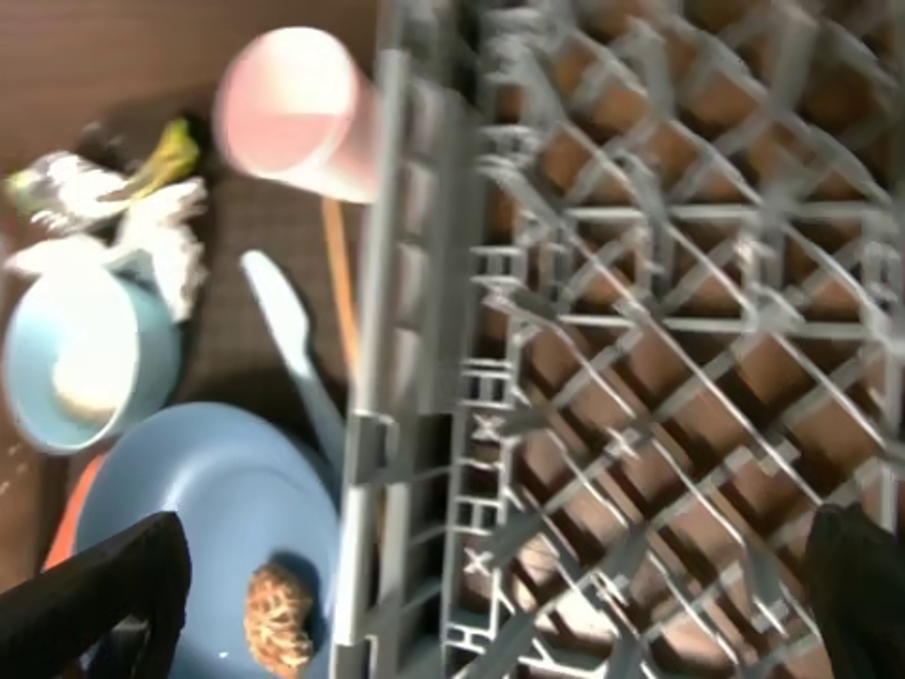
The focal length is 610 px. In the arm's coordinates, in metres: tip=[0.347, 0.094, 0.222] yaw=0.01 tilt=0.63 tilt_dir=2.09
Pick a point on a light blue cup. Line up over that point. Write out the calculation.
Light blue cup: pixel (87, 304)
Going straight down, the gripper lands at: (648, 454)
Gap right in the image ≈ -0.368 m
Gap up in the image ≈ 0.091 m
Image right, in the arm's axes = (cos(yaw), sin(yaw)) = (cos(0.01), sin(0.01)) = (1.000, 0.010)
Image up, in the arm's axes = (-sin(yaw), cos(yaw)) = (-0.010, 1.000)
Move = gap right × image right + gap up × image up = -0.368 × (1.000, 0.010) + 0.091 × (-0.010, 1.000) = (-0.369, 0.087) m
Target = tip + move = (0.347, 0.094) + (-0.369, 0.087) = (-0.022, 0.181) m
Length of the move = √((-0.369)² + 0.087²) = 0.379 m
Lined up already (within 0.02 m)? 0.379 ≥ 0.02, so no
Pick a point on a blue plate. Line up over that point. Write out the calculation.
Blue plate: pixel (204, 463)
Going straight down, the gripper lands at: (648, 454)
Gap right in the image ≈ -0.270 m
Gap up in the image ≈ -0.013 m
Image right, in the arm's axes = (cos(yaw), sin(yaw)) = (cos(0.01), sin(0.01)) = (1.000, 0.010)
Image up, in the arm's axes = (-sin(yaw), cos(yaw)) = (-0.010, 1.000)
Move = gap right × image right + gap up × image up = -0.270 × (1.000, 0.010) + (-0.013) × (-0.010, 1.000) = (-0.270, -0.016) m
Target = tip + move = (0.347, 0.094) + (-0.270, -0.016) = (0.077, 0.078) m
Length of the move = √((-0.270)² + (-0.016)²) = 0.270 m
Lined up already (within 0.02 m)? 0.270 ≥ 0.02, so no
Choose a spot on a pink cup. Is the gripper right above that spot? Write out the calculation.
Pink cup: pixel (296, 106)
Going straight down, the gripper lands at: (648, 454)
Gap right in the image ≈ -0.174 m
Gap up in the image ≈ 0.183 m
Image right, in the arm's axes = (cos(yaw), sin(yaw)) = (cos(0.01), sin(0.01)) = (1.000, 0.010)
Image up, in the arm's axes = (-sin(yaw), cos(yaw)) = (-0.010, 1.000)
Move = gap right × image right + gap up × image up = -0.174 × (1.000, 0.010) + 0.183 × (-0.010, 1.000) = (-0.176, 0.181) m
Target = tip + move = (0.347, 0.094) + (-0.176, 0.181) = (0.171, 0.275) m
Length of the move = √((-0.176)² + 0.181²) = 0.252 m
Lined up (within 0.02 m)? 0.252 ≥ 0.02, so no
